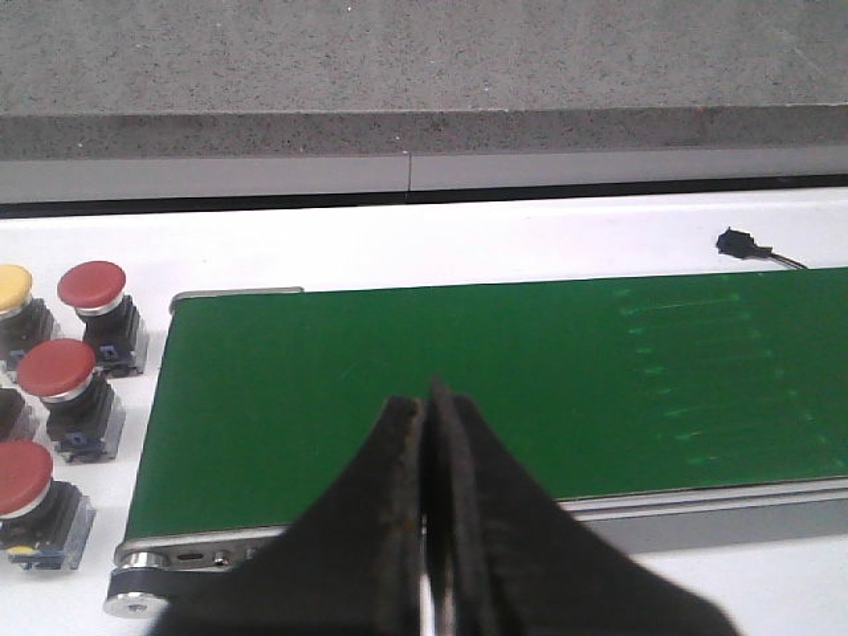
Prompt: What's the along-axis gap between the gripper tips and the red button at [89, 285]? Report lengths in millimeters. Tell me briefly.
Response: The red button at [89, 285] is 277 millimetres ahead.

Prompt: how far left-right is the yellow button at [16, 281] relative to the hand
Report lengths in millimeters. Tell me briefly.
Response: Looks like 240 millimetres to the left.

Prompt: How far must you still advance to be level with the yellow button at [16, 281]? Report lengths in millimeters. Tell me briefly.
Response: Around 278 millimetres forward.

Prompt: Before grasping the red button at [89, 285], should you move the gripper right? Answer yes or no.
Response: no

